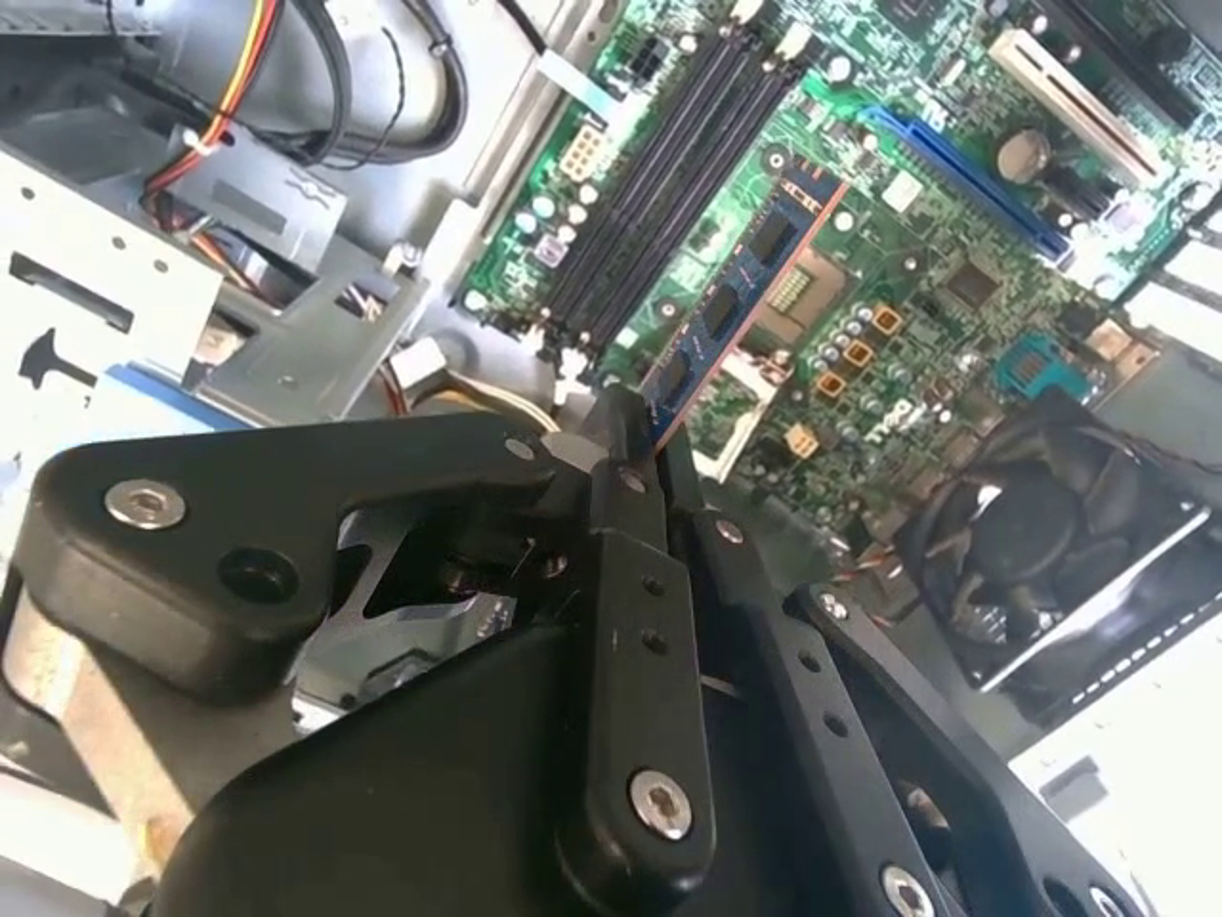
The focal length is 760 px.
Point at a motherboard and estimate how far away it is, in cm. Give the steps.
Position in the image: (1024, 151)
Edge pixels: (601, 53), (1149, 361)
Size in pixels = sqrt((1149 - 601)**2 + (361 - 53)**2) = 629 px
Real size ~ 25.1 cm
Distance = focal length * real size / size in pixels = 760 * 25.1 / 629 = 30.3 cm
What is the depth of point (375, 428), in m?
0.10
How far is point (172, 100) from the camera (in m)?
0.26
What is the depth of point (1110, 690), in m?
0.24
